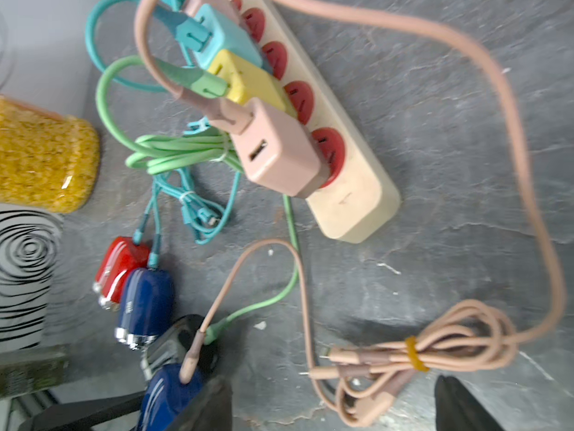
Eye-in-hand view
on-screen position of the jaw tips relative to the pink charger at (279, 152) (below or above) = below
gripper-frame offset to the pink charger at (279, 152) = left: 0.03 metres / up: 0.05 metres / forward: 0.08 metres
